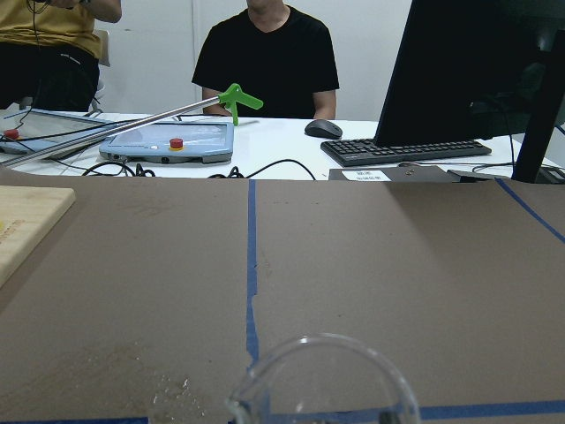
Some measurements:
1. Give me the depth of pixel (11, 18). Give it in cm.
139
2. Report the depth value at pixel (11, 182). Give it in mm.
555
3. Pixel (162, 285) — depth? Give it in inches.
16
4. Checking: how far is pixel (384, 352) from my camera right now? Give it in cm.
34
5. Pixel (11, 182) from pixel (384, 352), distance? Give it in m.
0.53
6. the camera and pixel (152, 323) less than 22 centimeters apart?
No.
